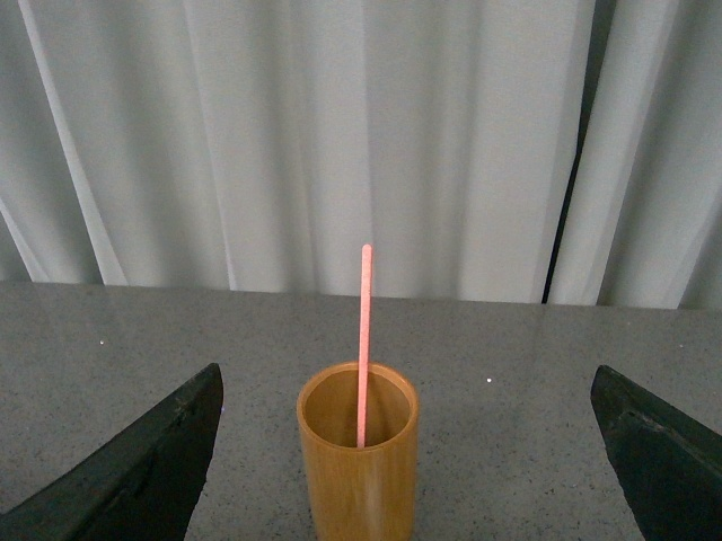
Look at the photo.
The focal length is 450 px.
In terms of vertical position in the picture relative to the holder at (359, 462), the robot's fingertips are further up.
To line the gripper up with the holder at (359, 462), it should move 0.010 metres to the left and 0.161 metres down.
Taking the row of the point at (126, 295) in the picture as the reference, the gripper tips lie below it.
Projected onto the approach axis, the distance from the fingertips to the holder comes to 0.100 metres.
